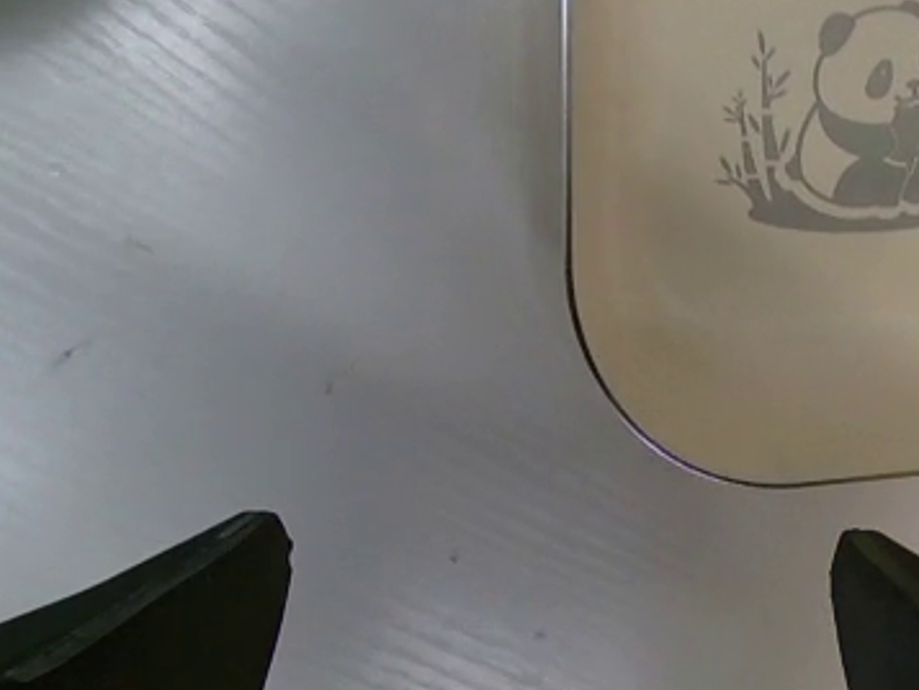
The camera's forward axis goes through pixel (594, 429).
Operator: What translation, in inches, carries the fingertip point onto the panda motif? Express it along the camera axes: x right, y down, z forward.
Robot: (2.6, -3.0, 2.9)
